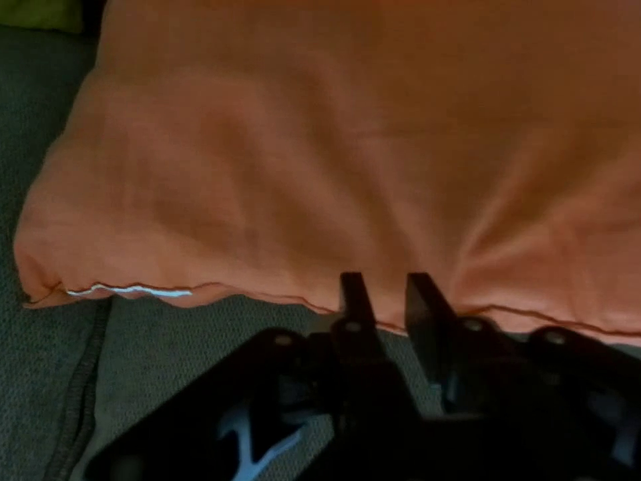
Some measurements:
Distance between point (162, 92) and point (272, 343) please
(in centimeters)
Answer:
17.4 centimeters
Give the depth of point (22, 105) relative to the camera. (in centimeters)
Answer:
32.7 centimeters
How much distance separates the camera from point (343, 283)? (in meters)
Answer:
0.160 meters
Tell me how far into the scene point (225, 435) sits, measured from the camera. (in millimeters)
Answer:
93 millimeters
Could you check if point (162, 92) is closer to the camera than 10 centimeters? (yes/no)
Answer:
No
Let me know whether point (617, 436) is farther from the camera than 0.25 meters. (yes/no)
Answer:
No
